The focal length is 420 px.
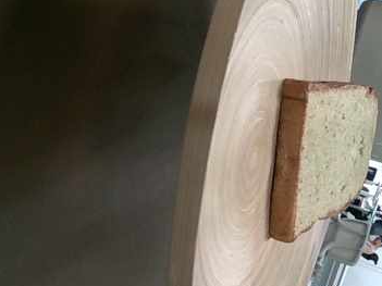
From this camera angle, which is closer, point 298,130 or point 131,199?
point 298,130

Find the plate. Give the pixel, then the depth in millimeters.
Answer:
(261, 75), 194 millimeters

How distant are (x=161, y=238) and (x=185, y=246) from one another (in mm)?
180

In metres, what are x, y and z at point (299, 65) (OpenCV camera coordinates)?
(0.060, -0.042, 0.232)

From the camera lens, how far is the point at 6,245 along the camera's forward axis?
175mm

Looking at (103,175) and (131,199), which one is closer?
(103,175)

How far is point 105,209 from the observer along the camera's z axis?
23.0cm

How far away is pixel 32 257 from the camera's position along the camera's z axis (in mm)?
189

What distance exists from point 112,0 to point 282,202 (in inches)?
5.34

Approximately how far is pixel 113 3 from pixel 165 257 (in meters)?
0.195

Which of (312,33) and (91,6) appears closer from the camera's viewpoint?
(91,6)

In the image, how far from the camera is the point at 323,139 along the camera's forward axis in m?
0.242

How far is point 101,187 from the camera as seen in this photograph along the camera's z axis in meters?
0.222

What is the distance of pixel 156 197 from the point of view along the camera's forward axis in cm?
27.6

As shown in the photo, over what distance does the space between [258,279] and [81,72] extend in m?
0.154

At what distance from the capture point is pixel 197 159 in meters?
0.125

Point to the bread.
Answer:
[326,155]

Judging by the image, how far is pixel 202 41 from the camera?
0.899 feet

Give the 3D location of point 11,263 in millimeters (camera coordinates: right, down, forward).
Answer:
(-77, 52, 179)
